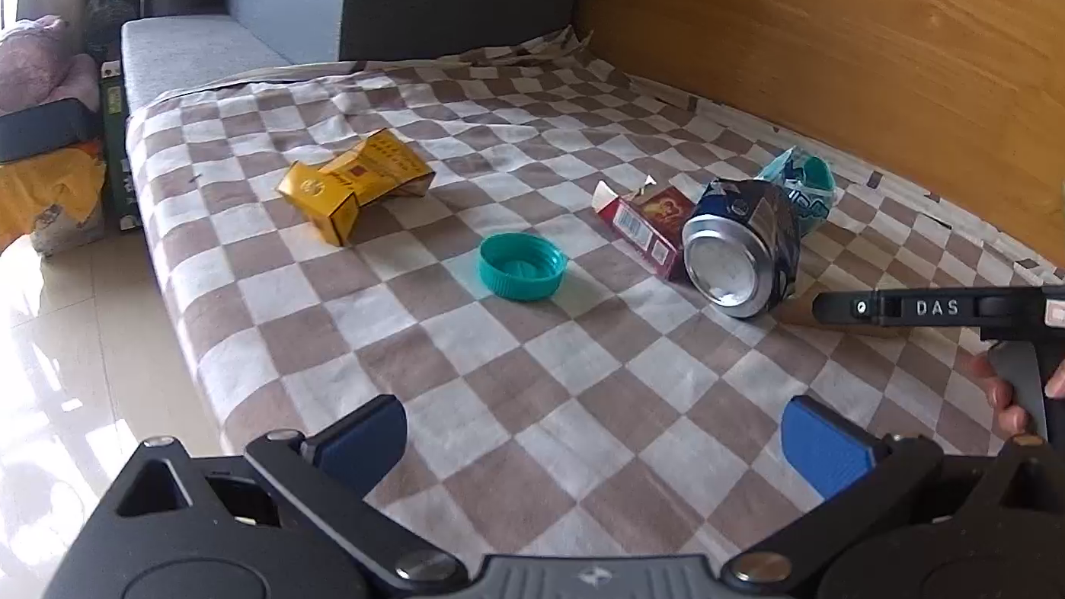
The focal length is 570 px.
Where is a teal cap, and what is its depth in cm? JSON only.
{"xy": [520, 265], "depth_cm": 32.7}
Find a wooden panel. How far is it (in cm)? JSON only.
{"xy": [861, 17], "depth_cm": 51.8}
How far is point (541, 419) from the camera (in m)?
0.235
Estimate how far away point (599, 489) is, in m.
0.210
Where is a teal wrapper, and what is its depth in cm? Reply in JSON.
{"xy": [801, 180], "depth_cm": 40.8}
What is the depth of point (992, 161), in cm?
46.8
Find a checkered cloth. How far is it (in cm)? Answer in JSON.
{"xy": [519, 398], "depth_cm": 24.4}
